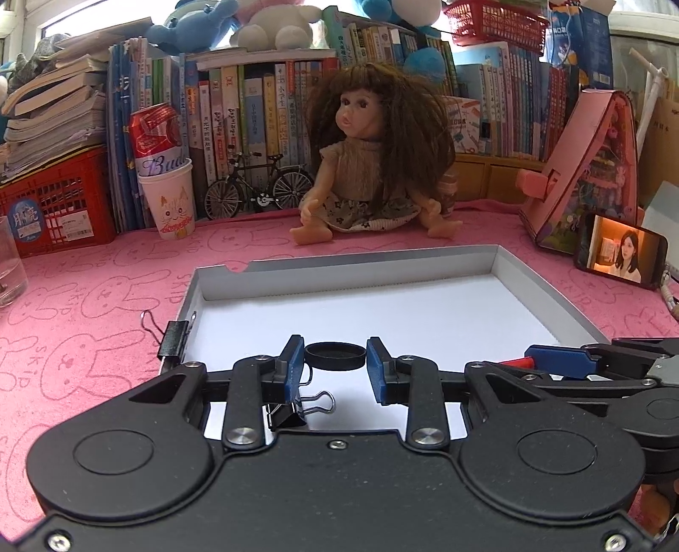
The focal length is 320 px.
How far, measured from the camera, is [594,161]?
0.978 feet

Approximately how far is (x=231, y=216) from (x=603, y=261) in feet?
1.728

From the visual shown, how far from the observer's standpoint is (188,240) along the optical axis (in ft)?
1.273

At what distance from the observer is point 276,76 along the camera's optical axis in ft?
1.321

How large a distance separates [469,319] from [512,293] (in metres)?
0.074

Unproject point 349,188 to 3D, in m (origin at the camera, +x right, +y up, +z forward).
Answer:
(0.016, 0.102, 0.398)

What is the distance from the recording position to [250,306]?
25.9 centimetres

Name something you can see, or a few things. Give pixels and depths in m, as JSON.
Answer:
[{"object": "black round lid", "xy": [335, 356], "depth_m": 0.163}]

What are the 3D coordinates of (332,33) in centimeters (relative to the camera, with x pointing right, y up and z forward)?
(-0.9, 37.2, 40.1)

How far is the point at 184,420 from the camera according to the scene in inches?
2.38

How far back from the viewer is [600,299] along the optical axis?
0.884ft

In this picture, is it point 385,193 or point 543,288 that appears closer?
point 543,288

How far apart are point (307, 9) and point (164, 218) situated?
15.59 inches

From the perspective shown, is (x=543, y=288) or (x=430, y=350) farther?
(x=543, y=288)

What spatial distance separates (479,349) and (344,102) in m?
0.314

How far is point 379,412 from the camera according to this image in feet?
0.567

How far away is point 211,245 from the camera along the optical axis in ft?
1.224
